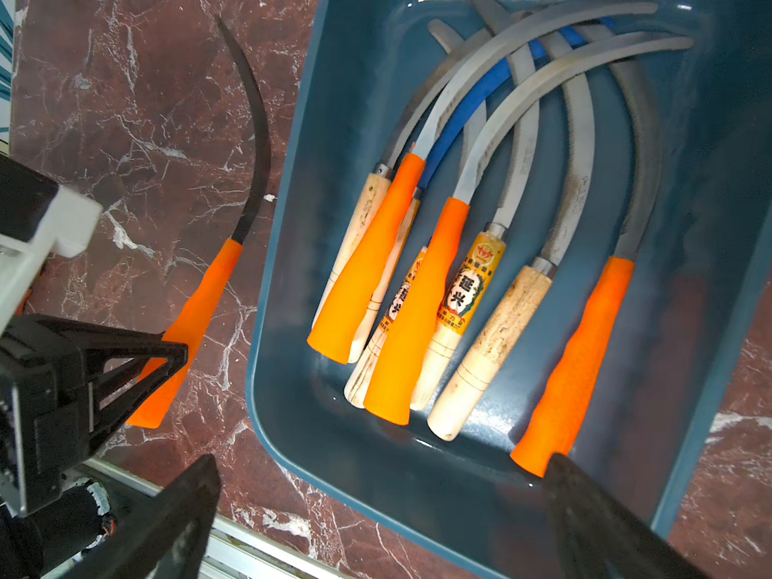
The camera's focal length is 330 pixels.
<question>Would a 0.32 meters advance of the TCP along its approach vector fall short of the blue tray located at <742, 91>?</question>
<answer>no</answer>
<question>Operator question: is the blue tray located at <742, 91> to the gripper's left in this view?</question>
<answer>no</answer>
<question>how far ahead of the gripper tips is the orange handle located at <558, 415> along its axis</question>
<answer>9.5 centimeters</answer>
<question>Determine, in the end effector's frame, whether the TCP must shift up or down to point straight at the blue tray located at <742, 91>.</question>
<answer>up</answer>
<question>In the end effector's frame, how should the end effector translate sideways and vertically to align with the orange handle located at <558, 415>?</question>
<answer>right 11.8 centimeters, then down 8.0 centimeters</answer>
